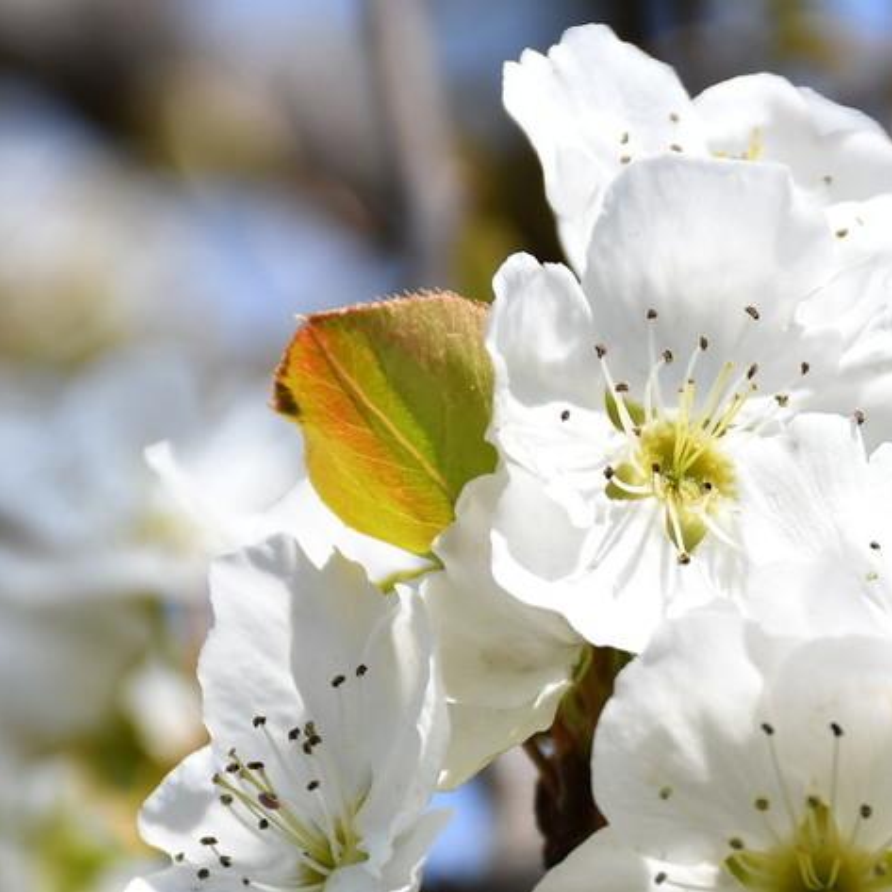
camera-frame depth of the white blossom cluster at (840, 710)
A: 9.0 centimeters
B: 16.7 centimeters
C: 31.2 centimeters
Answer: B
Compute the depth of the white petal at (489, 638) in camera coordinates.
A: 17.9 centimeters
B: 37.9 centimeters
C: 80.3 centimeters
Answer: A
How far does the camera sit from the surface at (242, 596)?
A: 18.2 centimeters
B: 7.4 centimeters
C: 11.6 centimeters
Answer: A
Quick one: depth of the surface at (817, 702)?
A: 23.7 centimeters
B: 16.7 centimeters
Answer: B
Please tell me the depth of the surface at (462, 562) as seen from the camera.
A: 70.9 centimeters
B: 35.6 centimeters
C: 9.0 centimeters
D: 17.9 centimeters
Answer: D
